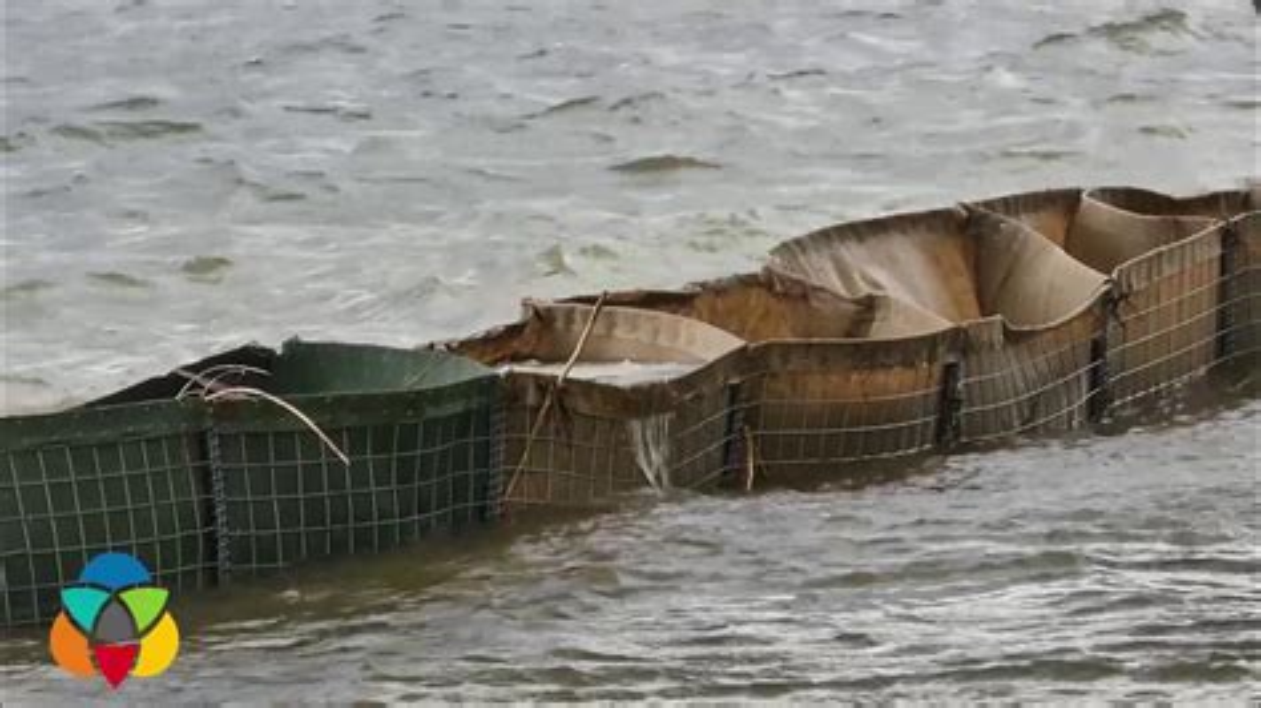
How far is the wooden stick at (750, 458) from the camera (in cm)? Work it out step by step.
Endpoints: (749, 426), (750, 491)
Physical size ≈ 32.1 cm
Size in pixels = √((750 − 749)² + (491 − 426)²) = 65 px
Focal length ≈ 4080 px
Distance = focal length × physical size / size in pixels = 4080 × 32.1 / 65 = 2014.9 cm
